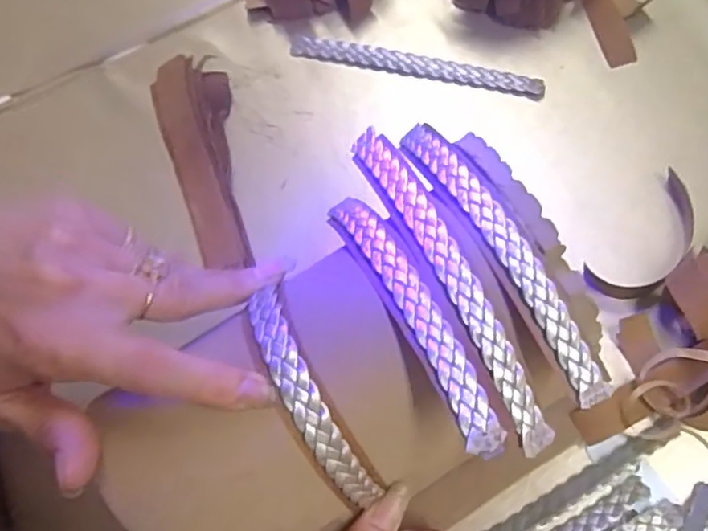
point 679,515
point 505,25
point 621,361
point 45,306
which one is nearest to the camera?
point 45,306

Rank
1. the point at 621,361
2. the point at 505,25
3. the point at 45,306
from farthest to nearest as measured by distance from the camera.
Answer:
the point at 505,25 → the point at 621,361 → the point at 45,306

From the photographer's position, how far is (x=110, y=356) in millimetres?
237

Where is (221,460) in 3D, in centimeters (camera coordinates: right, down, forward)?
(-4.8, 7.4, 24.9)

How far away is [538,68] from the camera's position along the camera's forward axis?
0.404 metres

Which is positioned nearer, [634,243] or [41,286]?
[41,286]

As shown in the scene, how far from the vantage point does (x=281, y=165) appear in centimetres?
41.9

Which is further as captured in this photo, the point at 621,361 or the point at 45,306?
the point at 621,361

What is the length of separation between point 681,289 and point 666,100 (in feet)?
0.474

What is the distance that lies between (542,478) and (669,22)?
30.9 cm

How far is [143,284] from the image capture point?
0.263m

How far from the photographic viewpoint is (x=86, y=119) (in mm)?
476

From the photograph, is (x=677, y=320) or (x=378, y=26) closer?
(x=677, y=320)

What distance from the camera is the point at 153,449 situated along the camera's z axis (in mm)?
249

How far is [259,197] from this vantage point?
0.413 metres

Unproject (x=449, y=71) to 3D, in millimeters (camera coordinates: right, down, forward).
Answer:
(65, -126, 416)

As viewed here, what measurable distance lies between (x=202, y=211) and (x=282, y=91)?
0.325ft

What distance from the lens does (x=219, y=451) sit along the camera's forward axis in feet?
0.816

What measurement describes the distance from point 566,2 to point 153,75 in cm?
28.1

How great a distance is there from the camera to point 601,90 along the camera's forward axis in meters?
0.395

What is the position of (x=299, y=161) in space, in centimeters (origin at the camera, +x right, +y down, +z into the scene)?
(-3.1, -6.5, 41.7)

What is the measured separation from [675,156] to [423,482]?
24.5 centimetres

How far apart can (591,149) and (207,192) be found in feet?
0.776
